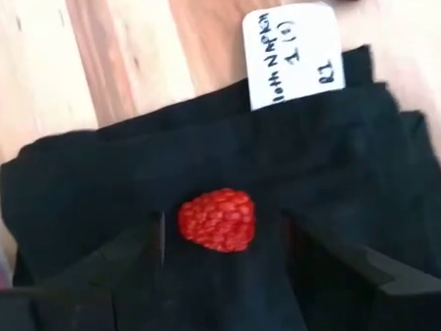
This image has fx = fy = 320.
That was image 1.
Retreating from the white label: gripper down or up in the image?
Down
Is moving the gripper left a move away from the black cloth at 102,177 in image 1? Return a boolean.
False
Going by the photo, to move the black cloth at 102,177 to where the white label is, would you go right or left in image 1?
Right
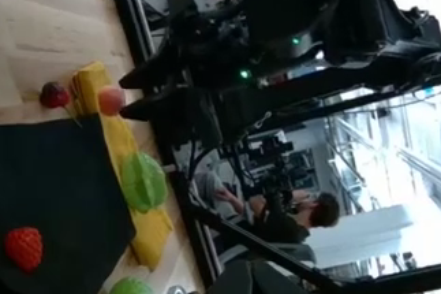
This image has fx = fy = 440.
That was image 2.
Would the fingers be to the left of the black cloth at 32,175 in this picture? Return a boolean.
False
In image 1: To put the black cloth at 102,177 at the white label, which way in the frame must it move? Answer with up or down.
Up
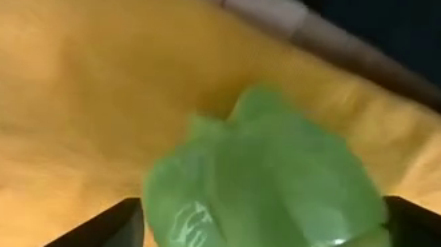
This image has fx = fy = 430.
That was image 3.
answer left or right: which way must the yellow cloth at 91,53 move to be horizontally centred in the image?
Right
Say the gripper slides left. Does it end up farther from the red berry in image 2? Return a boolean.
False
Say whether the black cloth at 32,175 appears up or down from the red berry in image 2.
Up
